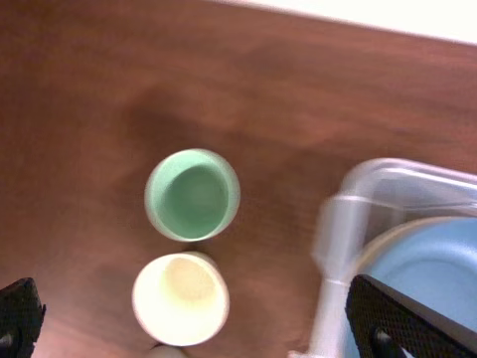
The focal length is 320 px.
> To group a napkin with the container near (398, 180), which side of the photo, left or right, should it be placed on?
Right
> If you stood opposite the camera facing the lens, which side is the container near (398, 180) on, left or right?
Left
